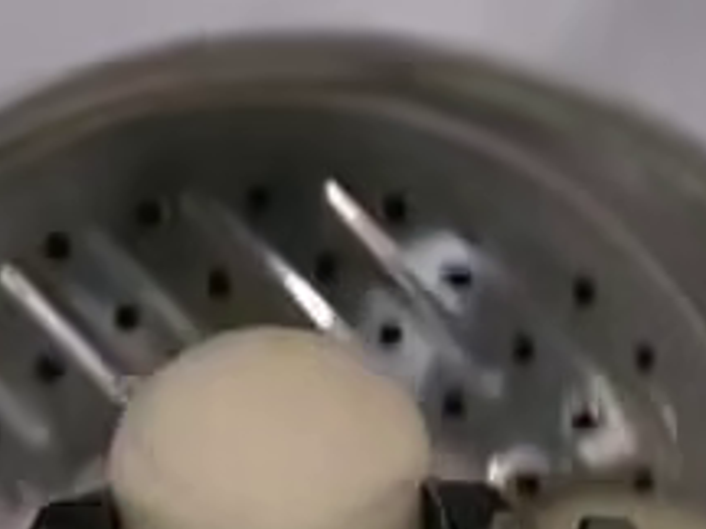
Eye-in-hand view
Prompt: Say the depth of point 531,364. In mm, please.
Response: About 290 mm from the camera.

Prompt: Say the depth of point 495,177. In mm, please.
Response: About 283 mm from the camera.

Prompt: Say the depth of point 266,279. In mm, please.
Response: About 275 mm from the camera.

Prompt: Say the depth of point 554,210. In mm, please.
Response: About 287 mm from the camera.

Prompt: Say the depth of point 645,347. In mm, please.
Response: About 295 mm from the camera.

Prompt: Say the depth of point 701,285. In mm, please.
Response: About 286 mm from the camera.

